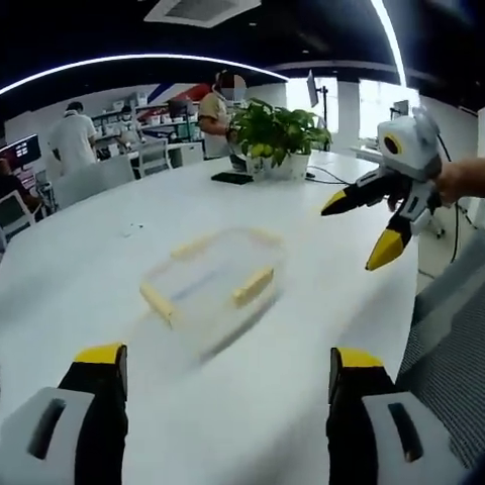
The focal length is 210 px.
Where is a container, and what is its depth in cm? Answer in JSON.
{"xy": [216, 287], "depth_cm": 31.7}
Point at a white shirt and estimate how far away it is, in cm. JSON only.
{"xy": [70, 135], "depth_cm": 155.8}
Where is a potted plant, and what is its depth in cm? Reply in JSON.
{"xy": [275, 135], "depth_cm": 69.7}
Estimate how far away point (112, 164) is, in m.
0.943
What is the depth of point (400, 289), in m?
0.273
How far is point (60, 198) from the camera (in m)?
0.778
